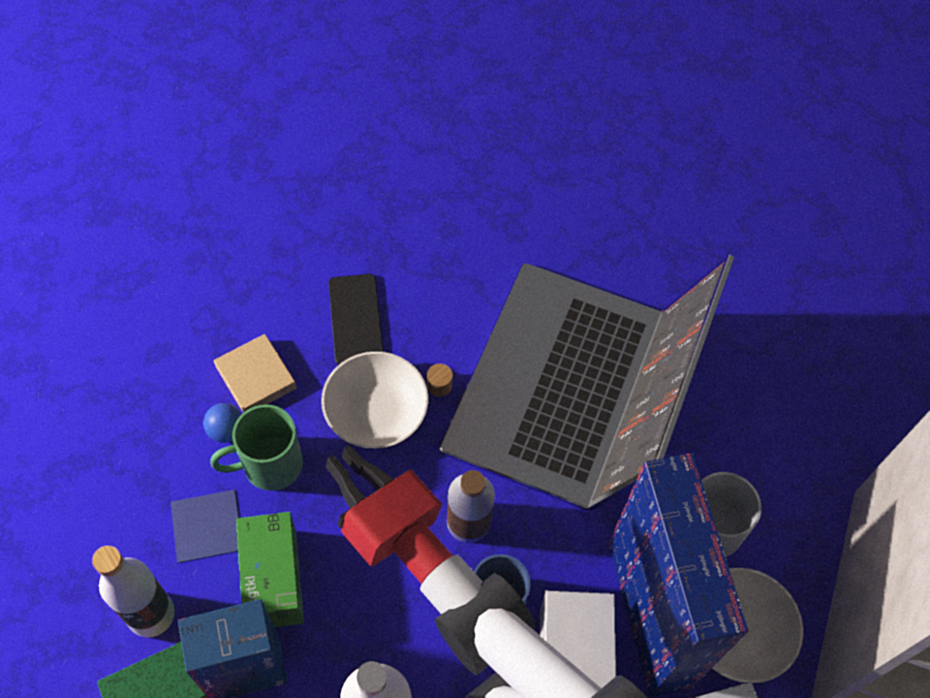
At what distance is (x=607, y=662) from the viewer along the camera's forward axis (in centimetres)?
139.0

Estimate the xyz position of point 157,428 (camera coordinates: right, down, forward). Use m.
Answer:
(-0.420, 0.108, 1.604)

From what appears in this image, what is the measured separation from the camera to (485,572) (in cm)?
148.8

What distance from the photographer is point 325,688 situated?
1451 millimetres

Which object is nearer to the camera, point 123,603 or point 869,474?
point 123,603

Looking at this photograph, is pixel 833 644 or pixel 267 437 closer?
pixel 833 644

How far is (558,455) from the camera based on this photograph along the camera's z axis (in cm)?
158.8

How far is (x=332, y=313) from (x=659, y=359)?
0.467 metres

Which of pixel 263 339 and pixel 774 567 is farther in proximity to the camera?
pixel 263 339

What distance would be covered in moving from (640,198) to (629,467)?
0.508 meters

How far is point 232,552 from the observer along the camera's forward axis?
1.527m

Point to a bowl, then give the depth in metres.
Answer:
(374, 399), 1.628 metres

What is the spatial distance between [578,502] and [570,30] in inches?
32.75

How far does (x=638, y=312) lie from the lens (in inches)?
66.71

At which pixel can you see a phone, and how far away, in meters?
[355, 316], 1.683 meters

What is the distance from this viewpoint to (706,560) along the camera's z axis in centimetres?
123.8

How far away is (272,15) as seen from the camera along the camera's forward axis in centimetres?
194.8

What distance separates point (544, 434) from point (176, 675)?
1.856 ft

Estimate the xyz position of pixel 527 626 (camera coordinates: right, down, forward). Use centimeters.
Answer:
(6.0, 26.7, 113.1)
